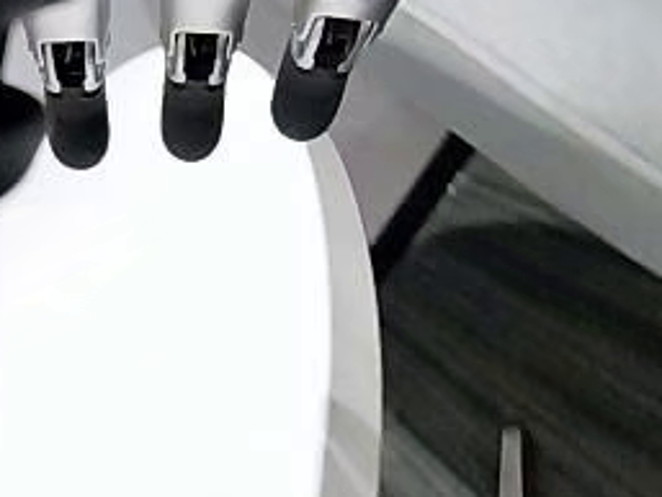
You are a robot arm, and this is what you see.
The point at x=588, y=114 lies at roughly 35.1 cm from the camera.
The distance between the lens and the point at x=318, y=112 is 17.0 cm.
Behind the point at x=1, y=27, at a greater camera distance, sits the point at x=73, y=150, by 9.4 cm.
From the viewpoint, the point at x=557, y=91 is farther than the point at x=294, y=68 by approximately 19.2 cm.
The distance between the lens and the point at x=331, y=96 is 16.3 cm.
